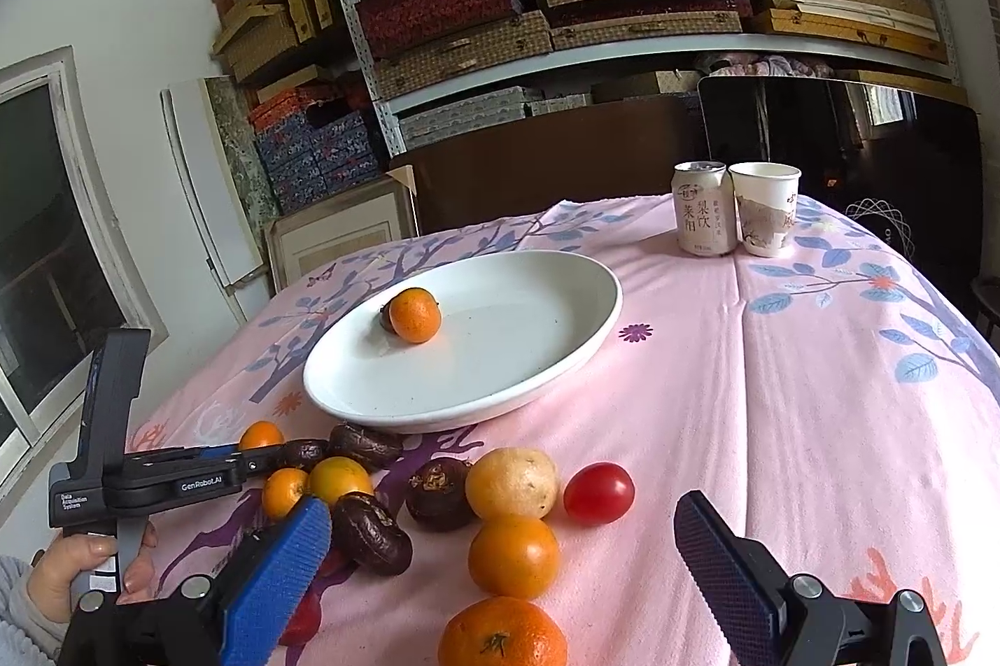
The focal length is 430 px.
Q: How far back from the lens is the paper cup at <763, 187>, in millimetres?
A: That's 308 millimetres.
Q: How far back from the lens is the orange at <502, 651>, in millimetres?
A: That's 116 millimetres.
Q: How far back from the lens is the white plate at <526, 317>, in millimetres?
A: That's 360 millimetres.
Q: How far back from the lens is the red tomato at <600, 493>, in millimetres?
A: That's 178 millimetres.
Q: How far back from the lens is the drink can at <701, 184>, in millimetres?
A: That's 346 millimetres.
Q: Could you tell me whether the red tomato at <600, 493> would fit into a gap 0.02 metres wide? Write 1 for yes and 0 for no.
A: 0
